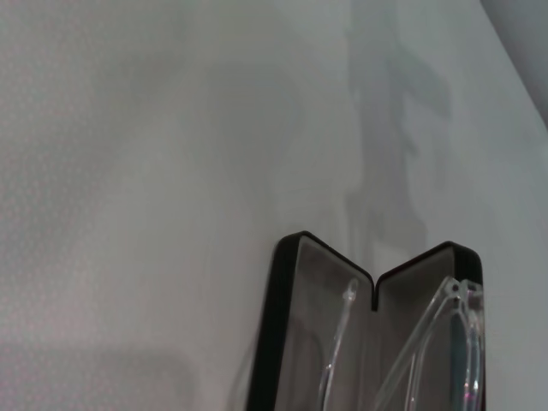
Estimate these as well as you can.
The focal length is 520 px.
What's the distance to the spot at column 349, row 60 from the camera position in cm? Reply in plain English.
The camera's distance to the spot at column 349, row 60 comes out to 37.2 centimeters.
At what distance from the camera does the spot at column 136, row 323 appear in cm? Reply in plain English.
From where the picture was taken, the spot at column 136, row 323 is about 20.2 centimeters away.
Where along the depth axis is the spot at column 186, row 360, counting from the camera in cm? Reply in plain English.
The spot at column 186, row 360 is at a depth of 21.5 centimeters.
I'd like the distance from the camera to the spot at column 338, row 292. (Unit: cm) Reply in plain English.
Relative to the camera, the spot at column 338, row 292 sits at a depth of 28.6 centimeters.
How far back from the lens is the spot at column 87, row 81 in cm? Reply in plain English.
Measured from the camera, the spot at column 87, row 81 is 20.9 centimeters away.
For this image, is the camera closer to the spot at column 497, row 358 or not, when compared with the spot at column 457, row 104? (yes/no)
yes
